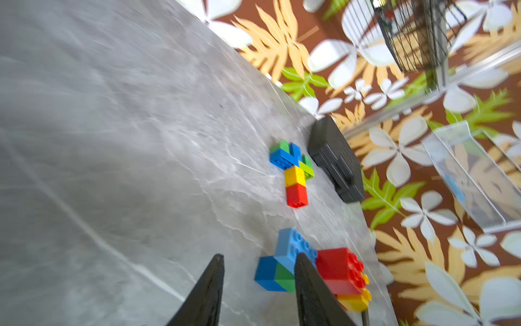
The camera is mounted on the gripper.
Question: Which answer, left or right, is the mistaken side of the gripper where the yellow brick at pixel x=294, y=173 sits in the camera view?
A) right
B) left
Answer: B) left

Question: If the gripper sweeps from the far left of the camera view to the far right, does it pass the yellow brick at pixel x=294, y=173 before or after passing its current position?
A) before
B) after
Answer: B) after

